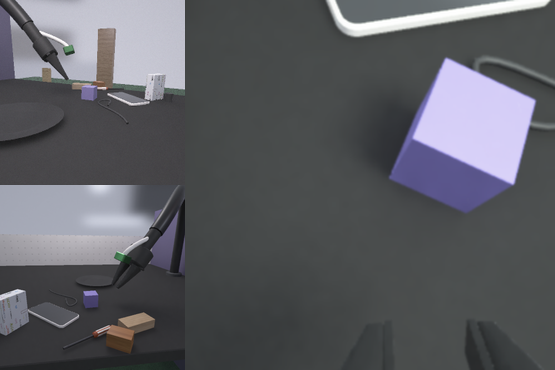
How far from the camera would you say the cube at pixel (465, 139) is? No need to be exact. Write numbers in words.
Thirteen centimetres
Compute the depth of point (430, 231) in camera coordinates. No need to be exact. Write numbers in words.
Sixteen centimetres
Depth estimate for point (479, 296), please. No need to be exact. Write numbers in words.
Fifteen centimetres
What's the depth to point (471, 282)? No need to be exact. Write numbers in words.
Sixteen centimetres
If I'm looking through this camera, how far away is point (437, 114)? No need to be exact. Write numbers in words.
Thirteen centimetres
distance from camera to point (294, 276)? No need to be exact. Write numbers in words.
Fifteen centimetres
